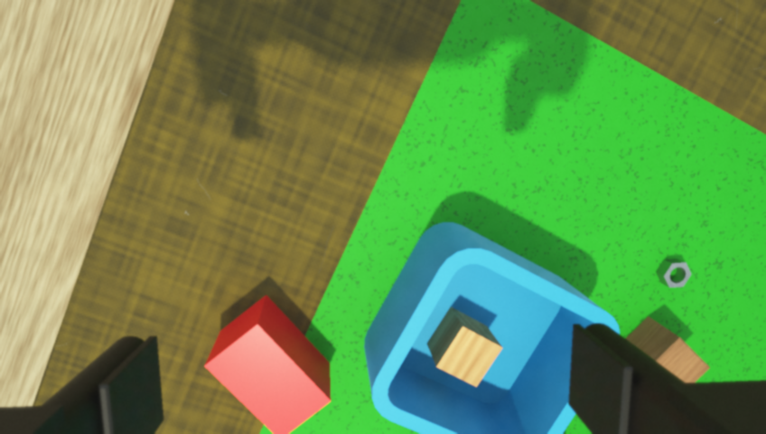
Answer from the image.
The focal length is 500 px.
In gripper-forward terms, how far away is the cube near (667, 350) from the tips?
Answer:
14.4 cm
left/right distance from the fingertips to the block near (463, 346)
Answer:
Right: 5.7 cm
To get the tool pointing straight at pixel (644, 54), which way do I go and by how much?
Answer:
Right: 16.4 cm; up: 10.9 cm
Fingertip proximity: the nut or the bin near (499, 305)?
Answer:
The bin
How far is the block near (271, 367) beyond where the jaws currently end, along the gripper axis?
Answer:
12.2 cm
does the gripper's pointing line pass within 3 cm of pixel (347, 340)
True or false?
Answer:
False
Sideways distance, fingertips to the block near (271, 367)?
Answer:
Left: 4.8 cm
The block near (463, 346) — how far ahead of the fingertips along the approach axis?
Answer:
13.7 cm
